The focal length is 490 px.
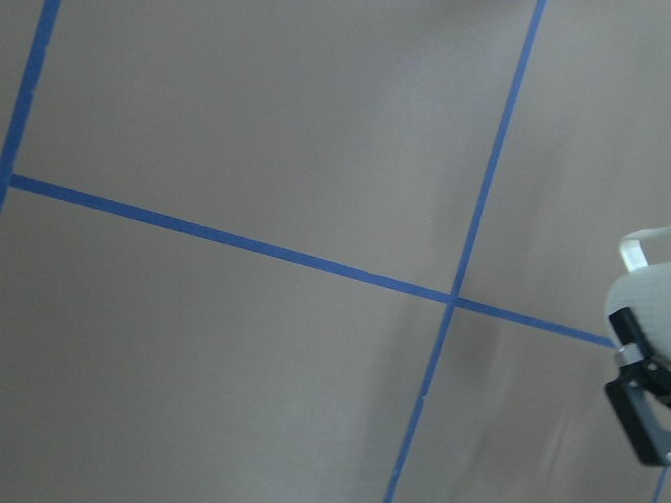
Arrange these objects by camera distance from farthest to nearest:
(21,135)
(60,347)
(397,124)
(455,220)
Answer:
(455,220), (397,124), (60,347), (21,135)

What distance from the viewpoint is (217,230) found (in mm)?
410

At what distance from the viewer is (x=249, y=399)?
17.21 inches

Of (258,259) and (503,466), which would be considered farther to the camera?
(503,466)

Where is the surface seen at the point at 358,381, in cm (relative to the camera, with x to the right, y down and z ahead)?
(2.1, 12.3, 47.0)

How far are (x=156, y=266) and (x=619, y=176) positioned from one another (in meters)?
0.493

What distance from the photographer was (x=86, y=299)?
15.14 inches

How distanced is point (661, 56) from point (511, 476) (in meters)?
0.499

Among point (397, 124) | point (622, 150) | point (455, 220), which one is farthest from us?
point (622, 150)

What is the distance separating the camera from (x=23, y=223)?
14.33 inches

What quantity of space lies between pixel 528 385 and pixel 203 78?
1.488 ft

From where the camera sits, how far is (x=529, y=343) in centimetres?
53.2

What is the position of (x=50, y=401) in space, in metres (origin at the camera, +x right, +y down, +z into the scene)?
(-0.226, 0.117, 0.386)

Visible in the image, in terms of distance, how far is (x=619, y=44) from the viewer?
20.41 inches

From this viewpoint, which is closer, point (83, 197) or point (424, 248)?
point (83, 197)

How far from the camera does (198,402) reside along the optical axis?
1.388 feet

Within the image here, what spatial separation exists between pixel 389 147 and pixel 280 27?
0.138 m

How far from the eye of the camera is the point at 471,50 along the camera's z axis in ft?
1.520

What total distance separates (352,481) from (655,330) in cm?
30.7

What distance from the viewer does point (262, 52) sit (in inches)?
15.85

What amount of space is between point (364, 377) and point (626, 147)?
38.6cm

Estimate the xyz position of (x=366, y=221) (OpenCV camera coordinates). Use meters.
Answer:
(0.028, -0.030, 0.452)

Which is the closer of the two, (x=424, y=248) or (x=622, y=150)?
(x=424, y=248)
